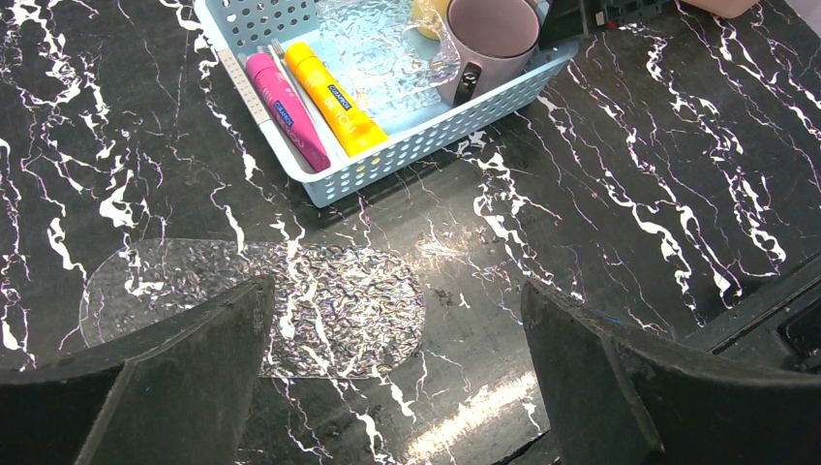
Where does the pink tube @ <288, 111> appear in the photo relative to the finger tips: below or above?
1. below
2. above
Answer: 2. above
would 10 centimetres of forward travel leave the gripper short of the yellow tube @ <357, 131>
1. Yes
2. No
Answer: 1. Yes
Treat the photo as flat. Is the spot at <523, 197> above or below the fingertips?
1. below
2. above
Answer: 2. above
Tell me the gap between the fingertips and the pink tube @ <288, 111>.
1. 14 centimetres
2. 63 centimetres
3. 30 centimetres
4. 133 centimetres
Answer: 3. 30 centimetres
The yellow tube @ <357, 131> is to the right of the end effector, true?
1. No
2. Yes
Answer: 1. No
